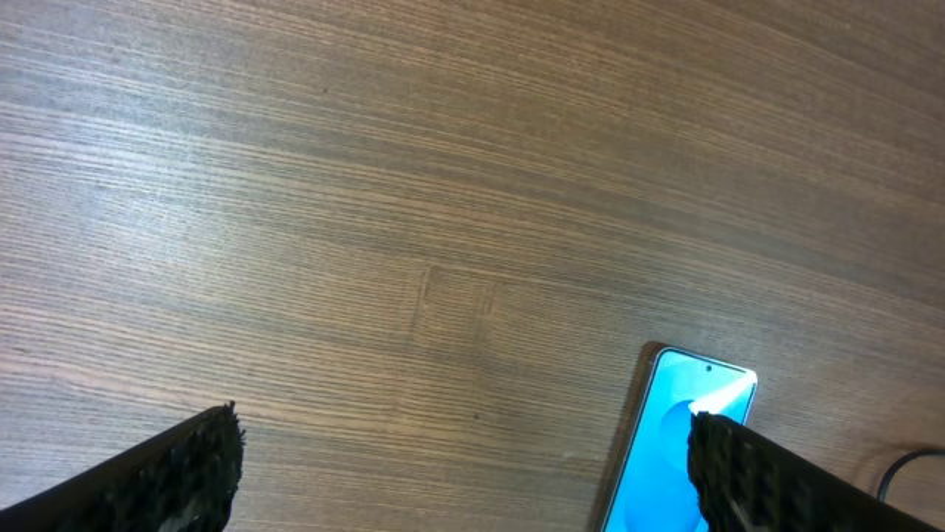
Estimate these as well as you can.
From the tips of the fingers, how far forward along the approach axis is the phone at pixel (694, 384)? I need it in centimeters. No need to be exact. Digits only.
16
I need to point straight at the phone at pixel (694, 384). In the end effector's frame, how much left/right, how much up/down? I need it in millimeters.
right: 134; down: 117
